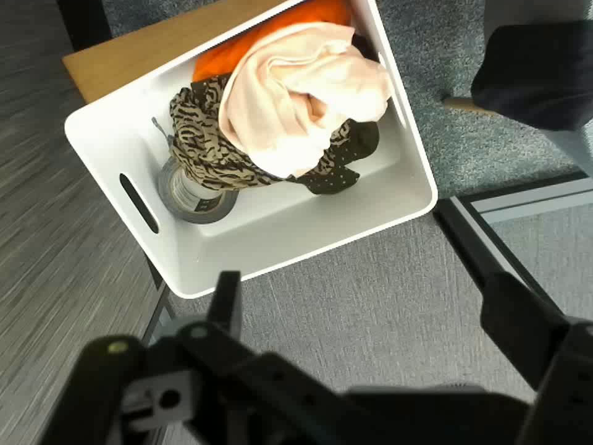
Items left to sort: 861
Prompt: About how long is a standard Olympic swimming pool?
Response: An Olympic swimming pool is 50 metres long.

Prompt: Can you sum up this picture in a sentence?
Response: A white bin holding several crumpled cloths and a roll of tape is seen from above, with dark gripper parts along the bottom of the view.

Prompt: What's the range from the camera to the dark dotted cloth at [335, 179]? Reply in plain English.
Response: The dark dotted cloth at [335, 179] is at a depth of 672 mm.

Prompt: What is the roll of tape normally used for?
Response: Sticking or sealing things

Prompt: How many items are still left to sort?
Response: 861 items

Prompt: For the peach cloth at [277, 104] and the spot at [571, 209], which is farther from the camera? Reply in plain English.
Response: In this photo, of the peach cloth at [277, 104] and the spot at [571, 209], the more distant one is the spot at [571, 209].

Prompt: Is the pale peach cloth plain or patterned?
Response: Plain

